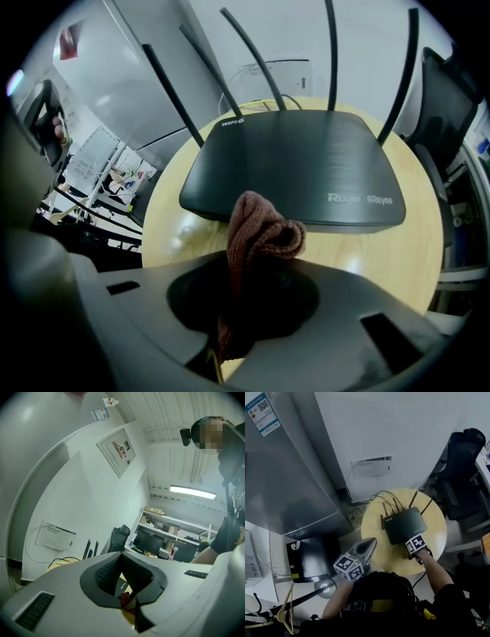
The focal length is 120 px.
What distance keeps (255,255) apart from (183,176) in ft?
0.67

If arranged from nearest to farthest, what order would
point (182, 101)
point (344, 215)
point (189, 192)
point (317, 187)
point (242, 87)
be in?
point (344, 215)
point (317, 187)
point (189, 192)
point (182, 101)
point (242, 87)

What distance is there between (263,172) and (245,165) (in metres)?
0.02

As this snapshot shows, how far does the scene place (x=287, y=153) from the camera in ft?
0.38

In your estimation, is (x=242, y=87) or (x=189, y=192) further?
(x=242, y=87)

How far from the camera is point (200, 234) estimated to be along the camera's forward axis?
147mm

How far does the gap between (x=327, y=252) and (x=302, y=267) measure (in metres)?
0.06

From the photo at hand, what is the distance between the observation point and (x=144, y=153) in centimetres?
56.8

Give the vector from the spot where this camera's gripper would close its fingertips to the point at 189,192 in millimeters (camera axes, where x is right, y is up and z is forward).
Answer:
(-59, 53, 20)

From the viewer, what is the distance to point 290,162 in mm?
110

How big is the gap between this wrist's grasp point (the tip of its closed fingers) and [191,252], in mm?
78

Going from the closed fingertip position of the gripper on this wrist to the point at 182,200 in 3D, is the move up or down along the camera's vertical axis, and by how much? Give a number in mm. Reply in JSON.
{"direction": "up", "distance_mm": 43}

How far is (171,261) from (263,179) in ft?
0.57

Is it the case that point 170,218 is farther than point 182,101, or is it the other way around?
point 182,101

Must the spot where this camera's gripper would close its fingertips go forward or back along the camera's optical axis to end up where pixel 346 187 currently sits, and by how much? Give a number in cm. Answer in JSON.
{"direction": "back", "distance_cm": 2.2}

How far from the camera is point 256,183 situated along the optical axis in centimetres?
10.9

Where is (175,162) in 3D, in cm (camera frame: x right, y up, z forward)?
(-17.0, 7.4, 25.0)

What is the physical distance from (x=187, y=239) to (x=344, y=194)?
19.2cm

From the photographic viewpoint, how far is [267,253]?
8.1 cm

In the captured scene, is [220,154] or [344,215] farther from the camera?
[220,154]

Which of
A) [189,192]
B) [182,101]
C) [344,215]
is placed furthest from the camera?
[182,101]

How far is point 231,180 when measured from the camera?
0.388 ft

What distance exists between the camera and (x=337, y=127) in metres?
0.11

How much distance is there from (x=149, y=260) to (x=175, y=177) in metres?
0.17

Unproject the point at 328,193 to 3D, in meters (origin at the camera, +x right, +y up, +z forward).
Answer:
(0.072, -0.001, 0.087)

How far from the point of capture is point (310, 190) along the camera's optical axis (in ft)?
0.35

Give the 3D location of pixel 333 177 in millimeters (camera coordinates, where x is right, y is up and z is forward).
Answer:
(81, 13, 91)
